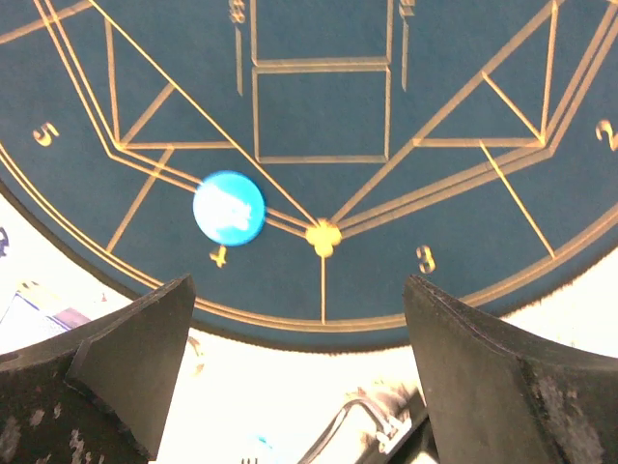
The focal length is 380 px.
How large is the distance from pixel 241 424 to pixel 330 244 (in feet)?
0.55

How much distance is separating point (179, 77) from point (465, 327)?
24.5 cm

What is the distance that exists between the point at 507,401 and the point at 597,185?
24.8 cm

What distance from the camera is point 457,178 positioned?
25.6 cm

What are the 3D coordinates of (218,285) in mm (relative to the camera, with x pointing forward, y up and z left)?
(280, -38, 69)

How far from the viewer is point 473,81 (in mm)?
244

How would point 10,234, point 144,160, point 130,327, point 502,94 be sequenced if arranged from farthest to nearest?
point 10,234 > point 144,160 > point 502,94 > point 130,327

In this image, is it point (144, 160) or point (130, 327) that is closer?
point (130, 327)

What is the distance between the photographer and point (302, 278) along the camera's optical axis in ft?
0.90

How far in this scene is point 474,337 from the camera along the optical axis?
84 mm

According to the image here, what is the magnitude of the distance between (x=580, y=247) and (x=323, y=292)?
181 mm

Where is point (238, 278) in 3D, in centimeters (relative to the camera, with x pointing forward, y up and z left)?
(27.8, -3.2, 5.4)

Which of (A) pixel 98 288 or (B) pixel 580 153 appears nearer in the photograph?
(B) pixel 580 153

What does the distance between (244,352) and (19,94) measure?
24.6 cm

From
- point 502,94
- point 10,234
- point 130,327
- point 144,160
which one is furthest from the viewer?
point 10,234

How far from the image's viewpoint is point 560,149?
0.25 meters

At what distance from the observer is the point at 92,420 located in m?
0.08

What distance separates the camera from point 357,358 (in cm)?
28.8

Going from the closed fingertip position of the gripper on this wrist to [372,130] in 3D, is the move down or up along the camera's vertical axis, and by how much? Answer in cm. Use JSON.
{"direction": "up", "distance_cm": 9.0}

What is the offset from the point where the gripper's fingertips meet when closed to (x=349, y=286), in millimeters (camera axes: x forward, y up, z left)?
(125, -18, -33)

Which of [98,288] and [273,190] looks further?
[98,288]

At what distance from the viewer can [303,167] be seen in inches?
10.27

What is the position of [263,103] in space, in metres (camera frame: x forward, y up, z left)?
(0.255, 0.088, 0.033)

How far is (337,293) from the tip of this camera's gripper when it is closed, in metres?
0.13

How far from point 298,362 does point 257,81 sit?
20.6 cm

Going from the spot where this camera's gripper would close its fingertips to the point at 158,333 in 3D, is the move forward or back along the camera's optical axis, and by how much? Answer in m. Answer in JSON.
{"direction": "back", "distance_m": 0.034}

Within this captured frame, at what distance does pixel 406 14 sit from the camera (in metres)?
0.24
